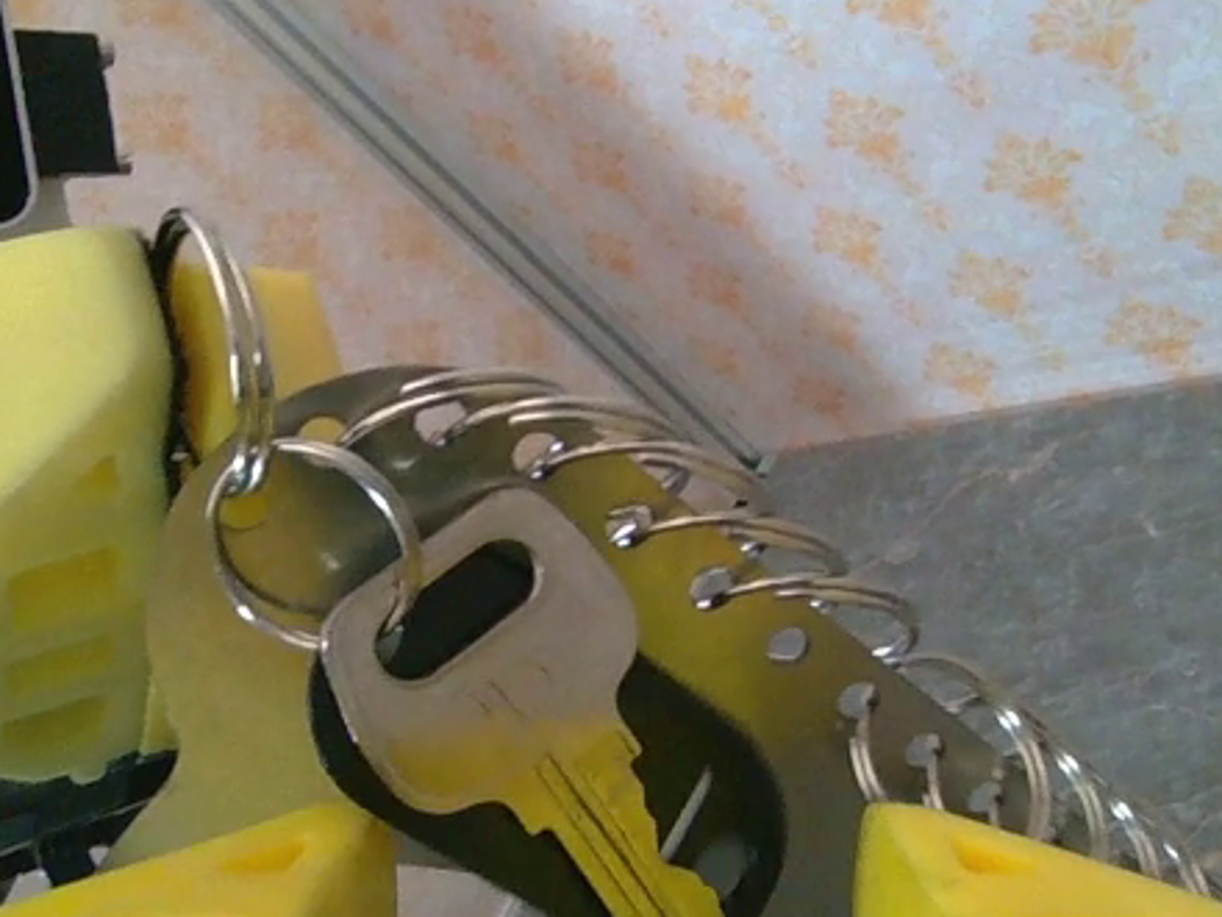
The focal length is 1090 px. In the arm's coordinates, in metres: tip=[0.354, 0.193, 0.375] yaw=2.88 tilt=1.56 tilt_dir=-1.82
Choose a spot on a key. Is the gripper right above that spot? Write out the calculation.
Key: at (517, 729)
Spot straight below the gripper: (629, 852)
Error right in the picture ≈ -0.001 m
Error up in the picture ≈ 0.005 m
Picture right, in the arm's axes = (cos(yaw), sin(yaw)) = (cos(2.88), sin(2.88)) = (-0.966, 0.259)
Picture up, in the arm's axes = (-sin(yaw), cos(yaw)) = (-0.259, -0.966)
Move = error right × picture right + error up × picture up = -0.001 × (-0.966, 0.259) + 0.005 × (-0.259, -0.966) = (0.000, -0.005) m
Target = tip + move = (0.354, 0.193) + (0.000, -0.005) = (0.354, 0.188) m
Distance to move = √(0.000² + (-0.005)²) = 0.005 m
Lined up (within 0.02 m)? 0.005 < 0.02, so yes
